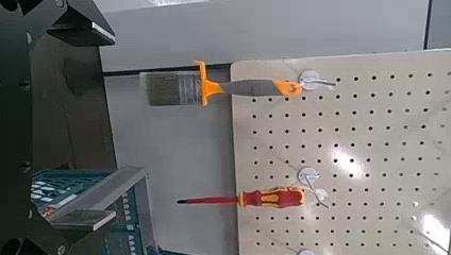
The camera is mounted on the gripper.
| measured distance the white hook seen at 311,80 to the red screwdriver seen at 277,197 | 18.5 centimeters. |
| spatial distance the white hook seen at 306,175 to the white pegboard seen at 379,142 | 13.8 centimeters. |
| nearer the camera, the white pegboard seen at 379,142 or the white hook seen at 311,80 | The white hook. |
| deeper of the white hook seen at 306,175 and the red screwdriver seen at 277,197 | The white hook. |
